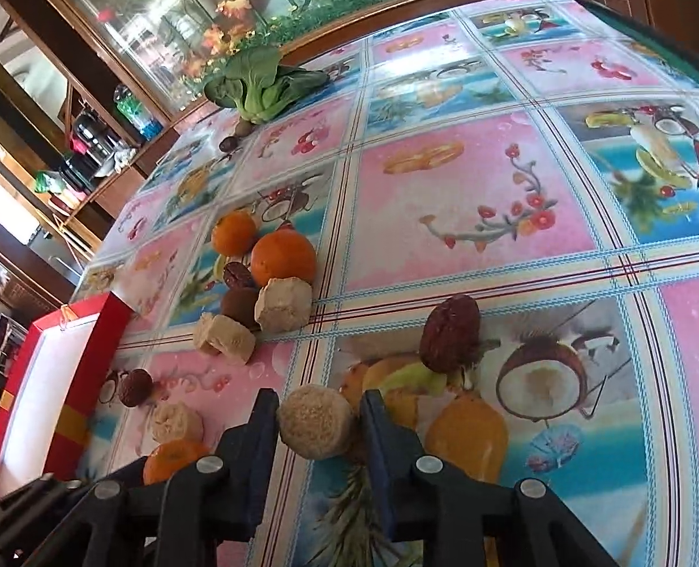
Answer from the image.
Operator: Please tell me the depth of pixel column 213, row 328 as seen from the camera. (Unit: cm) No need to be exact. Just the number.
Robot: 16
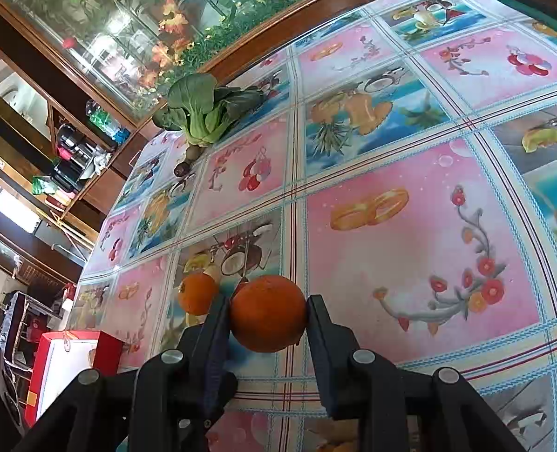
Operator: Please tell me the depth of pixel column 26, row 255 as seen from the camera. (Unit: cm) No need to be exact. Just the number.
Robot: 250
